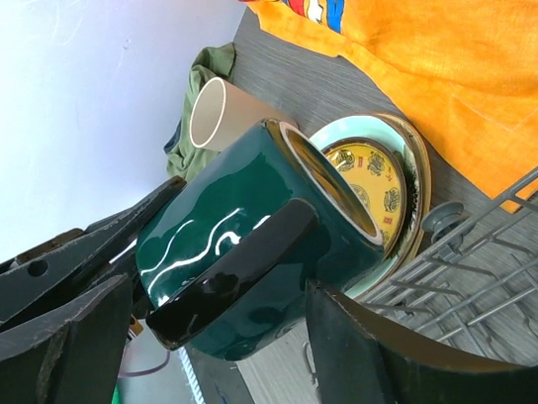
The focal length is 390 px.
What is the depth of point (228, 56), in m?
0.705
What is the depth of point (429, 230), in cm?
25.9
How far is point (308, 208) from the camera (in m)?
0.131
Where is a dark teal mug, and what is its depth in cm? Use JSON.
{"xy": [268, 220], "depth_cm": 13.4}
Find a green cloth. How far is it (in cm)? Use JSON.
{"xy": [214, 61], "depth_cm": 70.1}
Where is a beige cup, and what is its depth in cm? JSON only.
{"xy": [226, 111], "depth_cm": 44.7}
